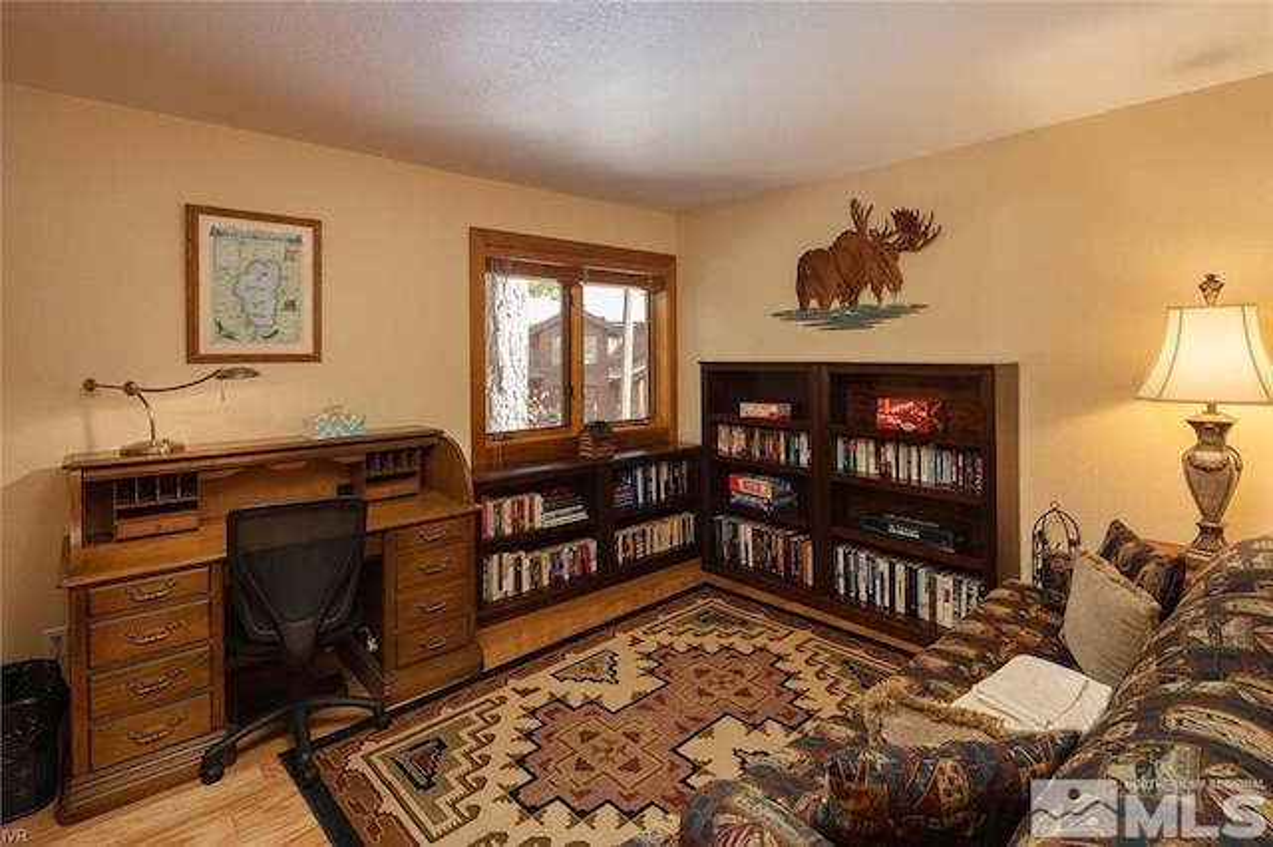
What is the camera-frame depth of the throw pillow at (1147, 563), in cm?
197.2
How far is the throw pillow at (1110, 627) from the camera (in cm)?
179.3
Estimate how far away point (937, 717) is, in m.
1.303
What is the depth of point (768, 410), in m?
3.863
